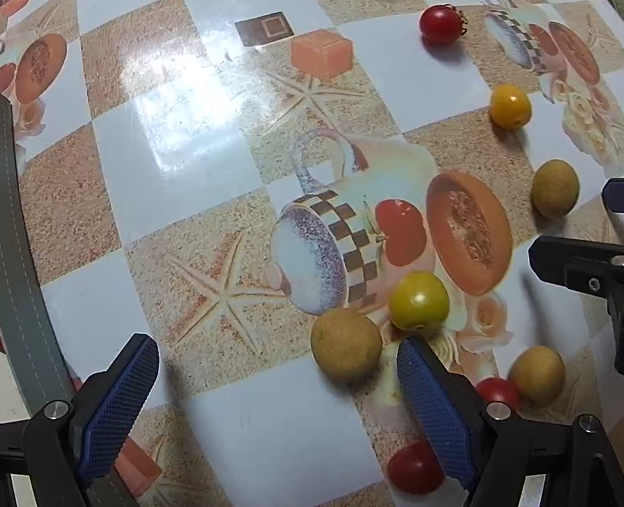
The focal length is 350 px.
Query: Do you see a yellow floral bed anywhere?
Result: No.
Query: Please tell me the depth of the brown fruit seen at (347,345) as seen from the camera. Answer in a sentence.
Result: The photo places the brown fruit seen at (347,345) at a depth of 0.108 m.
Query: Depth of the surface at (533,299) from the viewer? Answer in a sentence.
Result: The surface at (533,299) is at a depth of 0.136 m.
Query: The desk seen at (171,123) — depth? Answer in a sentence.
Result: The desk seen at (171,123) sits 0.133 m from the camera.
Query: Work out how far the surface at (539,245) is from the surface at (199,394). Reply in plain English.
Result: Straight-line distance, the surface at (539,245) to the surface at (199,394): 0.144 m.
Query: Point to a yellow-green tomato.
Result: (417,301)
